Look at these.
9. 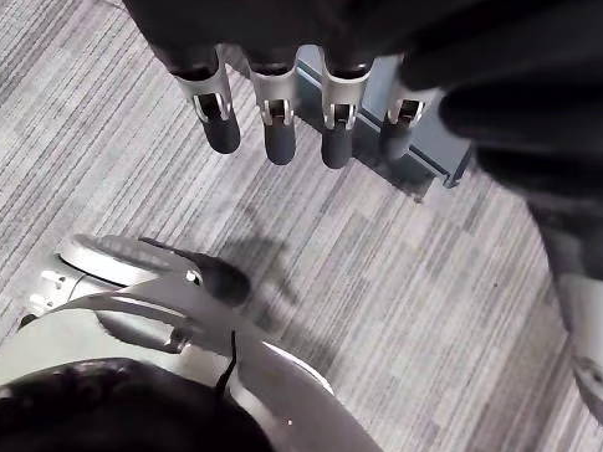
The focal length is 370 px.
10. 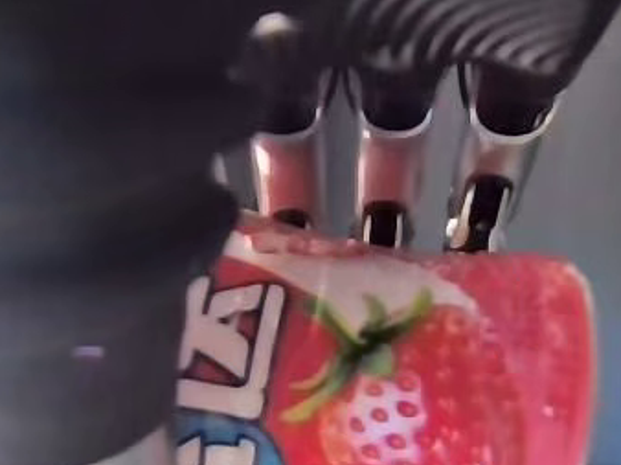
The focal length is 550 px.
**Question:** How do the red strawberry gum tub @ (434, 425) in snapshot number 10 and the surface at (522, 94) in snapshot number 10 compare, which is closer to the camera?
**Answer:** the red strawberry gum tub @ (434, 425) in snapshot number 10

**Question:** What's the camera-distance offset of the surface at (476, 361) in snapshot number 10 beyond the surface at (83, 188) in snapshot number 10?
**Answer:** approximately 44 mm

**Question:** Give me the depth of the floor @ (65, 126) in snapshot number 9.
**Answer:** approximately 536 mm

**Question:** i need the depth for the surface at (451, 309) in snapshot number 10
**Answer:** approximately 96 mm

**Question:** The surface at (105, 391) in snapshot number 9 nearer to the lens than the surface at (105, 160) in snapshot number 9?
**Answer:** yes

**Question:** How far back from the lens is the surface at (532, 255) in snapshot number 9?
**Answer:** approximately 646 mm

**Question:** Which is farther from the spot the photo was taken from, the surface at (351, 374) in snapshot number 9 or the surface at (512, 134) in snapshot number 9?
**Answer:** the surface at (351, 374) in snapshot number 9

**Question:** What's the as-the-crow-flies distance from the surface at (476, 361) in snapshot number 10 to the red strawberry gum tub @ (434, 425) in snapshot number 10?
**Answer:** approximately 13 mm

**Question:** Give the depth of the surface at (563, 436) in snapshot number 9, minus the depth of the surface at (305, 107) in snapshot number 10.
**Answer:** 512 mm

